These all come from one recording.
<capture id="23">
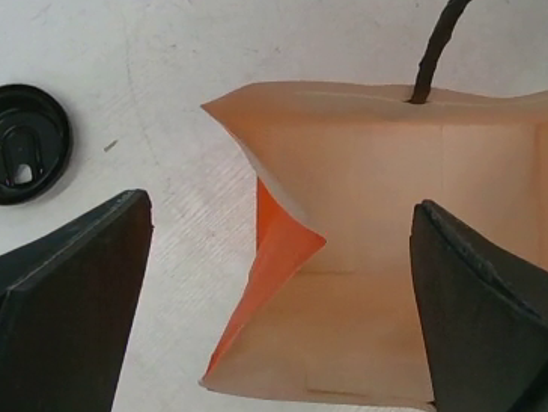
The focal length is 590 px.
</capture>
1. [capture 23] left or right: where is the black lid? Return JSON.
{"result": "left"}
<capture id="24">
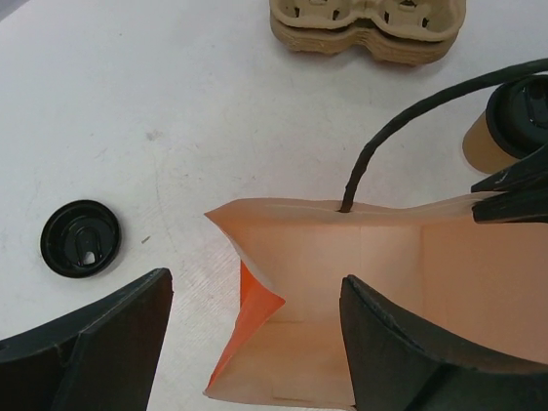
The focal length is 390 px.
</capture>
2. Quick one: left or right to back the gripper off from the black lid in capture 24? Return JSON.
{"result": "right"}
